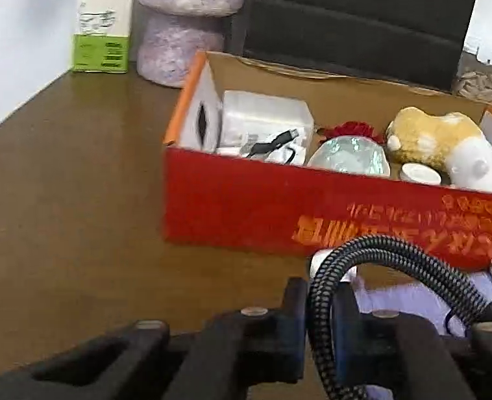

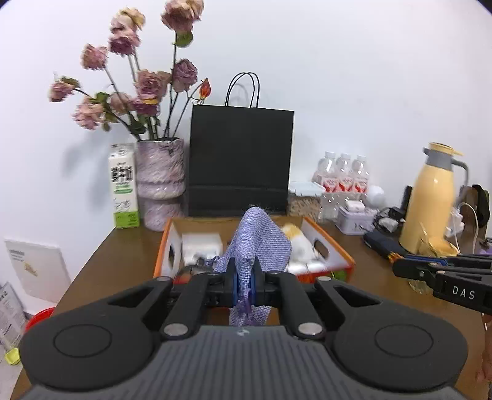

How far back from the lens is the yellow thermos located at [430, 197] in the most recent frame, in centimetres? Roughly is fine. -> around 45 centimetres
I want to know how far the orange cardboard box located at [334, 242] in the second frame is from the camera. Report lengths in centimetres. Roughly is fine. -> around 42 centimetres
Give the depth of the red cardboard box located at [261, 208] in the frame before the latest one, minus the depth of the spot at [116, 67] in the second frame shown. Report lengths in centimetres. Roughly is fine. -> -21 centimetres
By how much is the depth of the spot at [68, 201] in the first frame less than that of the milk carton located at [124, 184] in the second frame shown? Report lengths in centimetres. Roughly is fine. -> 20 centimetres
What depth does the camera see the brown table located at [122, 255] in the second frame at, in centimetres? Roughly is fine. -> around 45 centimetres
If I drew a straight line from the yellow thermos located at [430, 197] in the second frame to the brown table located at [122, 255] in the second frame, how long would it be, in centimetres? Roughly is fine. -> around 77 centimetres
